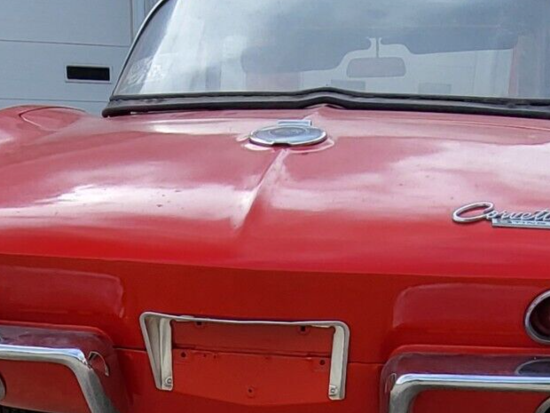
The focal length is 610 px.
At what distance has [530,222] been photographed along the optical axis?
44.9 inches

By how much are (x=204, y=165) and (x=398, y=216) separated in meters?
0.45

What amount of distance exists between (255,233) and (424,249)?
0.32m

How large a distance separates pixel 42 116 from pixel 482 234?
1499 mm

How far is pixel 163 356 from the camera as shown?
1.30m

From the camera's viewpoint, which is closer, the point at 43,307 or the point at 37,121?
the point at 43,307

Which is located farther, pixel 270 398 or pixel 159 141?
pixel 159 141

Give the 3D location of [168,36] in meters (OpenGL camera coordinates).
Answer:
(-0.41, 0.64, -2.36)

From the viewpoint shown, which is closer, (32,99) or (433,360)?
(433,360)

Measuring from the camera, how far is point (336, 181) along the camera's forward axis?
1281 mm

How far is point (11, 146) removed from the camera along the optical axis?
163cm

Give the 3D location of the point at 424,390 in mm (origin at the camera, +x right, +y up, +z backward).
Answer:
(290, -356, -1151)

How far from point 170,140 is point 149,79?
76 centimetres

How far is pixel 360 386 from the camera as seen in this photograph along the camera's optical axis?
125 cm

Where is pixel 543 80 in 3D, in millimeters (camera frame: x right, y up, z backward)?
(870, 407, -1964)

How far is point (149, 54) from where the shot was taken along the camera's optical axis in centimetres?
234

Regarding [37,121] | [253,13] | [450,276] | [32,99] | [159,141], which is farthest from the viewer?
[32,99]

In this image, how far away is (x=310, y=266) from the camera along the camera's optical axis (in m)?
1.14

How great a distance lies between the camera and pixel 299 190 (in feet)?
4.12

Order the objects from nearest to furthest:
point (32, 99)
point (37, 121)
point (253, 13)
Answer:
1. point (37, 121)
2. point (253, 13)
3. point (32, 99)

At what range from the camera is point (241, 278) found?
115cm

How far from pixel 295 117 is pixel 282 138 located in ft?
0.83

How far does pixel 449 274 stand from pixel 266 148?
0.53 m
